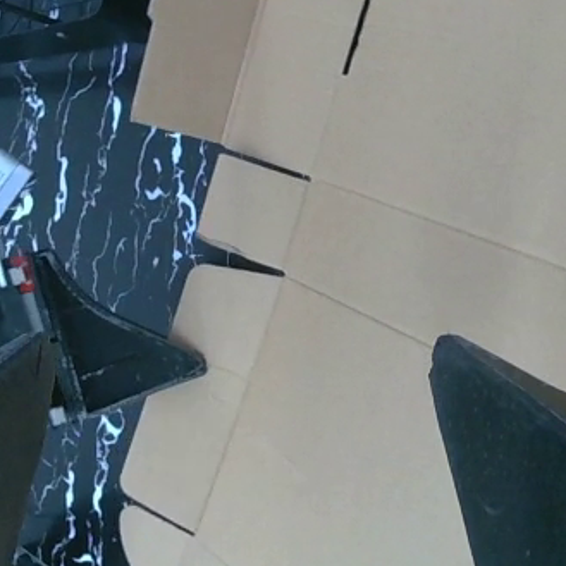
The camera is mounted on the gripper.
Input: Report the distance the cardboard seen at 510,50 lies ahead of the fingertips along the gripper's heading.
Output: ~205 mm
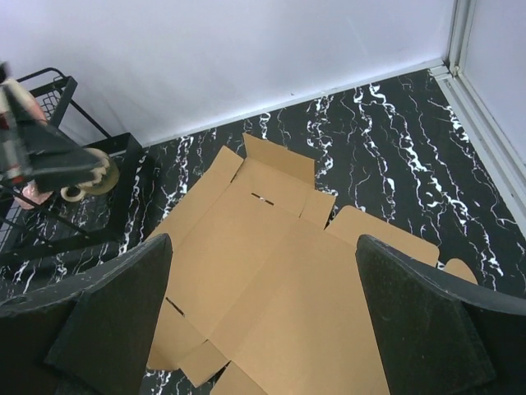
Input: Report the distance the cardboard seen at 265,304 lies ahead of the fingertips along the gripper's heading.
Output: ~126 mm
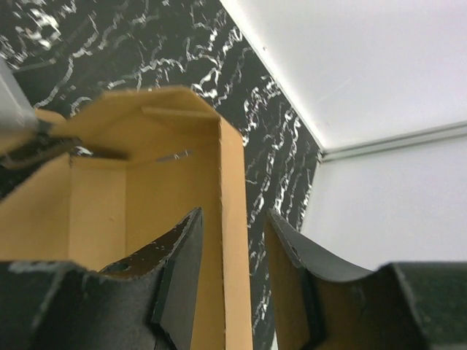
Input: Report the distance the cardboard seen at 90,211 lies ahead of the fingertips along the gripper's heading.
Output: ~91 mm
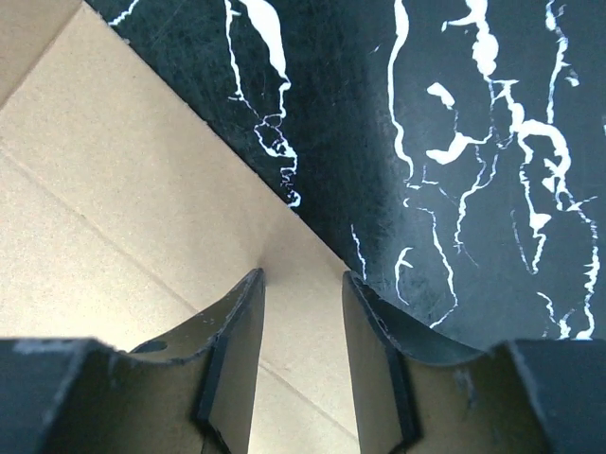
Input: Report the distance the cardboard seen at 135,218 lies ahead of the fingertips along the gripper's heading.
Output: ~14 mm
